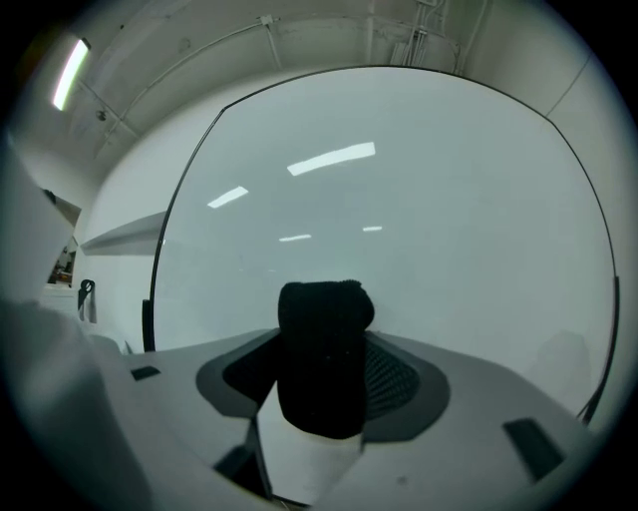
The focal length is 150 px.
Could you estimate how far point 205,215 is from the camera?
0.176 meters

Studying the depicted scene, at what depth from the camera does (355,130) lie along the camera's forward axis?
0.149 metres

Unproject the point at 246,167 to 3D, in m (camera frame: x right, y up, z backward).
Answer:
(-0.102, 0.120, -0.178)

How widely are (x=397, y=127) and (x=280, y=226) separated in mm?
182

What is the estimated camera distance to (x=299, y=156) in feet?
0.516

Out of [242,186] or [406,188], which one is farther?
[242,186]

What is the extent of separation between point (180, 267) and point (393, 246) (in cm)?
26.3

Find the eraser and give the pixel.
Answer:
(321, 329)

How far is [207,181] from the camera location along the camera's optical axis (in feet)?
0.649

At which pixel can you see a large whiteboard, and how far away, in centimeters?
[430,219], 10.7 centimeters

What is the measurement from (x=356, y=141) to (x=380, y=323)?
0.605 feet

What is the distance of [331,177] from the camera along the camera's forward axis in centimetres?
13.9

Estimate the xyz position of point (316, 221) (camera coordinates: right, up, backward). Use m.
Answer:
(-0.004, 0.030, -0.131)

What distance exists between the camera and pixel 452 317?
0.086 metres

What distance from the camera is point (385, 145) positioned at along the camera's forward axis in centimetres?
13.5

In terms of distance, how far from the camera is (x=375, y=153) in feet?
0.442

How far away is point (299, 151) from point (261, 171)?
0.053 meters

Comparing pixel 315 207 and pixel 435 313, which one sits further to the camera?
pixel 315 207

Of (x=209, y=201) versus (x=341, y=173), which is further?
(x=209, y=201)
